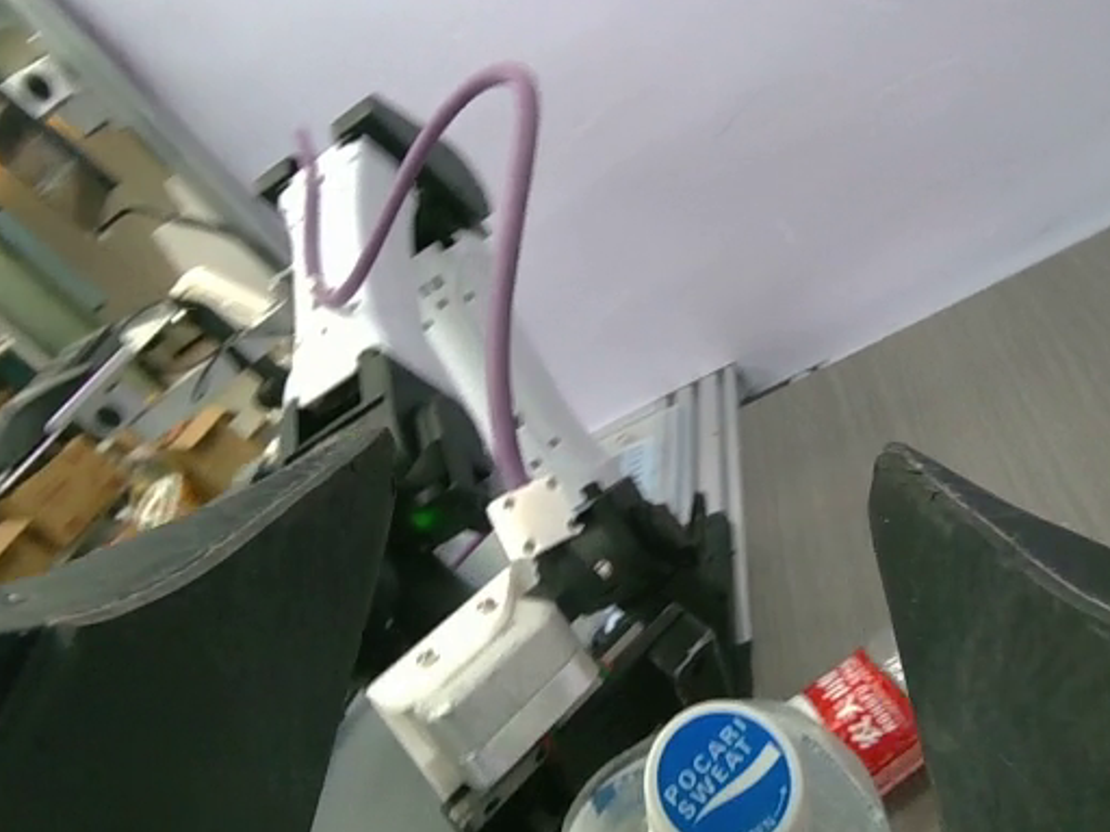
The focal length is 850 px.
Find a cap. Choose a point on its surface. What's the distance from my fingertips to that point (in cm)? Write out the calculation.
Where the fingertips would meet: pixel (626, 452), depth ≈ 14.9 cm
Cap: pixel (723, 774), depth ≈ 15.2 cm
Ahead = object depth - fingertip depth = 15.2 - 14.9 = 0.3 cm
Right of the fingertips ≈ 1.7 cm
Down from the fingertips ≈ 5.8 cm
Straight-line distance = sqrt(ahead^2 + right^2 + down^2) = sqrt(0.3^2 + 1.7^2 + 5.8^2) = 6.1 cm
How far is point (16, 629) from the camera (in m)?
0.06
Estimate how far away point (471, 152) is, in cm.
76.5
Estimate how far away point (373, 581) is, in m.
0.14
